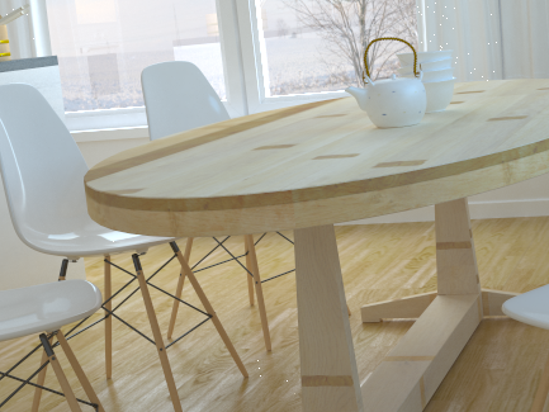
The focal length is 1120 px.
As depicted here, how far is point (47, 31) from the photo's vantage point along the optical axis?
18.9 feet

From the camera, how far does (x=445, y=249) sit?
349 cm

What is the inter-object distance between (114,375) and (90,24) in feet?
9.16

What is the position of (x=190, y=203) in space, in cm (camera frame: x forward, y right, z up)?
(187, -14, 1)

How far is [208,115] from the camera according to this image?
12.9 ft

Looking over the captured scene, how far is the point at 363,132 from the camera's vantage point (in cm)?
257

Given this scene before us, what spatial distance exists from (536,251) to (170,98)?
5.18ft

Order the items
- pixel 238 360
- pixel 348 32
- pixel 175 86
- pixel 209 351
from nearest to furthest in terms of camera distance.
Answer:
pixel 238 360 < pixel 209 351 < pixel 175 86 < pixel 348 32

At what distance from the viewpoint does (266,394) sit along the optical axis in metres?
3.10

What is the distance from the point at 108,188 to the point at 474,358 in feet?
4.79

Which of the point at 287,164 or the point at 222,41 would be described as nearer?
the point at 287,164

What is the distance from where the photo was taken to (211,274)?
15.4 ft

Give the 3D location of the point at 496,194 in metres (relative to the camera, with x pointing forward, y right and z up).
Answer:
(5.13, 1.02, 0.05)

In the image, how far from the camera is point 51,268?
4550 mm

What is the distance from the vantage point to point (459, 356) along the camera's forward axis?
3201 millimetres

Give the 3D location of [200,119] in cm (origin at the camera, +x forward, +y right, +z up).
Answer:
(391, -25, 30)

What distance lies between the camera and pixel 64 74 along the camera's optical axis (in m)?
5.93

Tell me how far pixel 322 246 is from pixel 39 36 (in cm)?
380

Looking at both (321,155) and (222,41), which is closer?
(321,155)

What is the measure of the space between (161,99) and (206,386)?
104 centimetres

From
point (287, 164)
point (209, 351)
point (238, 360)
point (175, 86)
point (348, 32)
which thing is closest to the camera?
point (287, 164)

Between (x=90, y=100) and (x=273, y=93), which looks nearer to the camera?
(x=273, y=93)

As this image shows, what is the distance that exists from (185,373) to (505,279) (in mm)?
1265
